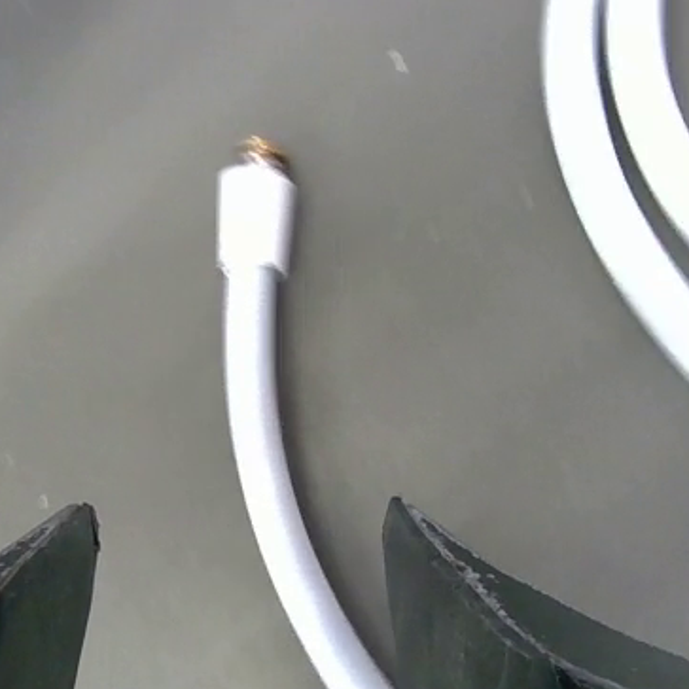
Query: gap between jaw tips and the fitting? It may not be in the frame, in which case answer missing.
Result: 11.8 centimeters
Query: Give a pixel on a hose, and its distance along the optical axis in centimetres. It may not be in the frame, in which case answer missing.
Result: (281, 496), 21.4 centimeters
